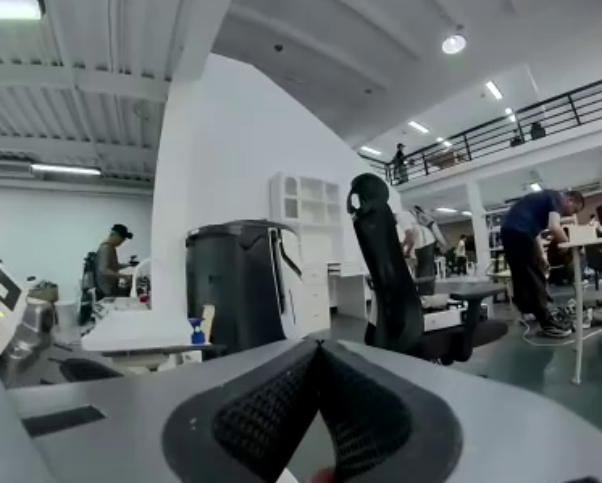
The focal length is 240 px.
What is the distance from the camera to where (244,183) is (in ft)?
9.497

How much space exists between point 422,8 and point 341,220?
16.778ft

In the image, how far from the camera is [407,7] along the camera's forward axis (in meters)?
3.596

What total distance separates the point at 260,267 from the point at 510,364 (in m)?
1.739

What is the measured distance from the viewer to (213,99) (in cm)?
274.3

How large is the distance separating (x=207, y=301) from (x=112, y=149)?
3.397 meters

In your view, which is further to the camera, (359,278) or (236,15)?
(236,15)

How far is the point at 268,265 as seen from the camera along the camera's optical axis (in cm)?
155.9

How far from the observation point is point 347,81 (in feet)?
20.324

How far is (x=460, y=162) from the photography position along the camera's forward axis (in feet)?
16.458

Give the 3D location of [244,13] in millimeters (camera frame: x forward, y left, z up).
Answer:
(3973, 1326, 4864)

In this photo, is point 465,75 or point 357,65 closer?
point 465,75

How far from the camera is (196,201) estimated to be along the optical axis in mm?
2487

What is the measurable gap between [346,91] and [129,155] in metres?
6.183

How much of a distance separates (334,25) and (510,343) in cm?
652.0

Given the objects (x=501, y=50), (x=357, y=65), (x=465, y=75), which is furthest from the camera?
(x=357, y=65)

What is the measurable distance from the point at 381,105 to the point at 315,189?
17.293 ft

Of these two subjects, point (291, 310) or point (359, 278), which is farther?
point (359, 278)

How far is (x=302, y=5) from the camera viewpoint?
3868 mm

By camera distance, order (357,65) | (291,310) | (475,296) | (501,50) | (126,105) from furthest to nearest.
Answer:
(357,65)
(501,50)
(126,105)
(291,310)
(475,296)

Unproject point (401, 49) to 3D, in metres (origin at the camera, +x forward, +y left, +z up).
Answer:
(4.864, -2.515, 4.923)

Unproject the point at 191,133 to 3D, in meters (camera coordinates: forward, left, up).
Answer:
(1.785, 0.900, 0.858)

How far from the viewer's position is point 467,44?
4003mm
